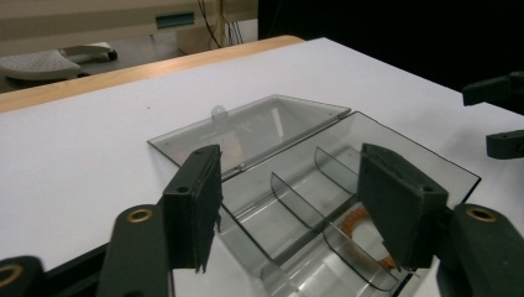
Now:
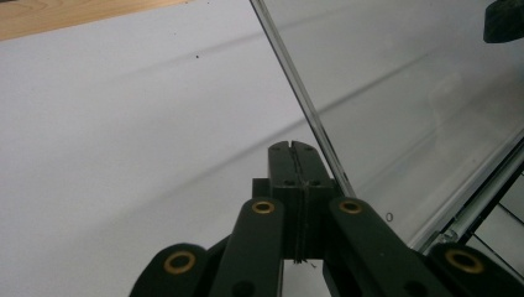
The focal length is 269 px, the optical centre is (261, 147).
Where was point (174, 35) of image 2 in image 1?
[136, 97]
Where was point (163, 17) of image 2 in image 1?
[131, 88]
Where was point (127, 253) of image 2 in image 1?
[88, 201]
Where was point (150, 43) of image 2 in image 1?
[119, 102]
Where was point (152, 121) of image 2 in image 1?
[113, 142]
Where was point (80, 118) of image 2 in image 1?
[71, 142]
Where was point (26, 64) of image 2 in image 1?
[42, 117]
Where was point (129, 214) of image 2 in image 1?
[92, 185]
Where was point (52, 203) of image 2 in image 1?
[49, 181]
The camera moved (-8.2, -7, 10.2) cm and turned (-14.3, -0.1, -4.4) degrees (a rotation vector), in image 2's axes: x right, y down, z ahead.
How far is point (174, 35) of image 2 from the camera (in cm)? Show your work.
Same point in image 1: (136, 97)
Lens distortion: small
With the camera's turn undone = (136, 97) rotated by (14.3, 0.1, 4.4) degrees = (133, 12)
Parallax in x = 133 - 174 = -41 px
Pixels from centre = 133 - 261 = -128 px
Depth = (focal length * move right - pixels from centre * move ahead) / parallax = (269 * (-8.2) - (-128) * 10.2) / (-41) = (-2205.8 - (-1305.6)) / (-41) = -900.2 / (-41) = 22.0 cm
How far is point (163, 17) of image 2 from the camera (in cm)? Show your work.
Same point in image 1: (131, 88)
Lens distortion: small
With the camera's turn undone = (131, 88) rotated by (14.3, 0.1, 4.4) degrees = (127, 1)
Parallax in x = 127 - 163 = -36 px
Pixels from centre = 127 - 261 = -134 px
Depth = (focal length * move right - pixels from centre * move ahead) / parallax = (269 * (-8.2) - (-134) * 10.2) / (-36) = (-2205.8 - (-1366.8)) / (-36) = -839 / (-36) = 23.3 cm
